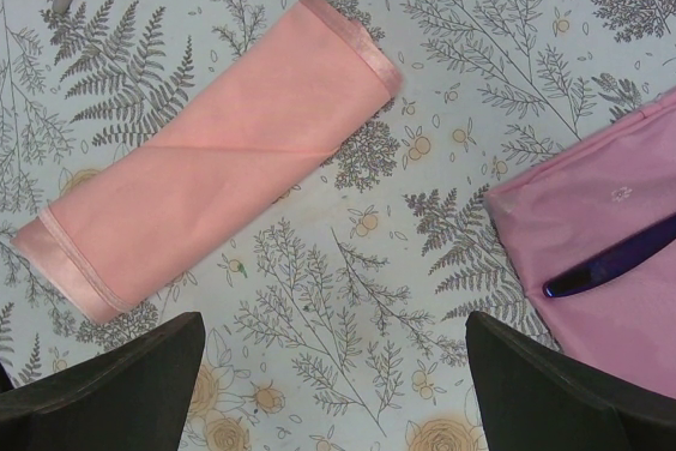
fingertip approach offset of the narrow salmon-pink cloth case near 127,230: 12.1 cm
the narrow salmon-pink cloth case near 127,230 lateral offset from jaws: left: 13.0 cm
